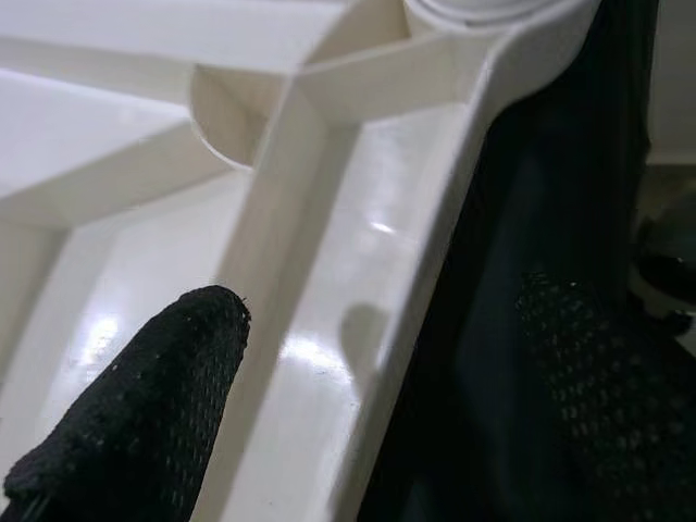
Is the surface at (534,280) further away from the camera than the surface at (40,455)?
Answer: Yes.
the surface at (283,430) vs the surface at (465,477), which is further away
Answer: The surface at (283,430).
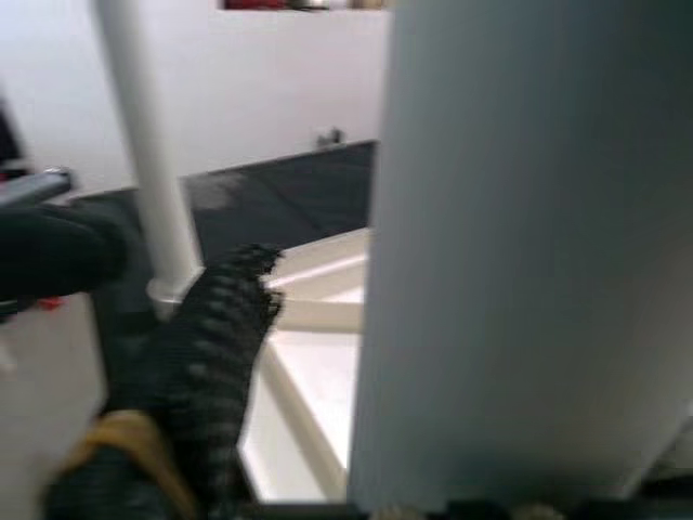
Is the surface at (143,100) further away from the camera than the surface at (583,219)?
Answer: Yes.
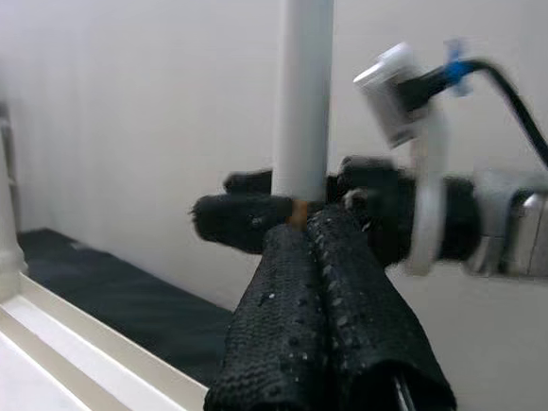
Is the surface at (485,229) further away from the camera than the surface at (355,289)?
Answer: Yes.
